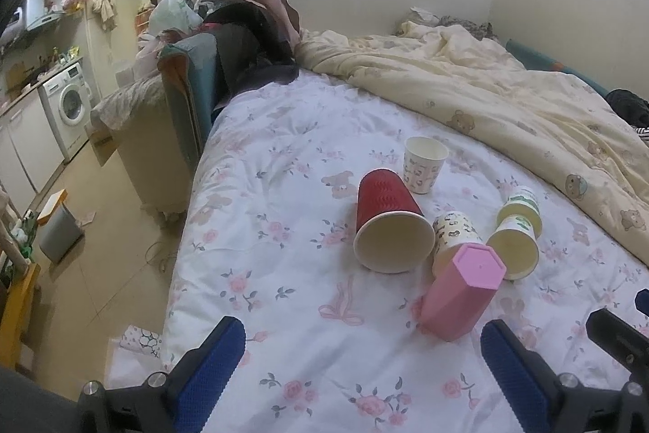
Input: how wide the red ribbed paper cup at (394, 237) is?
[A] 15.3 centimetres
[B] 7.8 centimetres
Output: [B] 7.8 centimetres
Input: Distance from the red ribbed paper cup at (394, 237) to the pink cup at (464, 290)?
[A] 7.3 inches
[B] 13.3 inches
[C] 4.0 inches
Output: [C] 4.0 inches
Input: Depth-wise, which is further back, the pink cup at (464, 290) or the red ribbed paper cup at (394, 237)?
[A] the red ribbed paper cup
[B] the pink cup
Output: [A] the red ribbed paper cup
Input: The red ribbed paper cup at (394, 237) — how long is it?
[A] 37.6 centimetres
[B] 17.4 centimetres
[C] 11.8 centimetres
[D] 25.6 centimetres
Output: [C] 11.8 centimetres
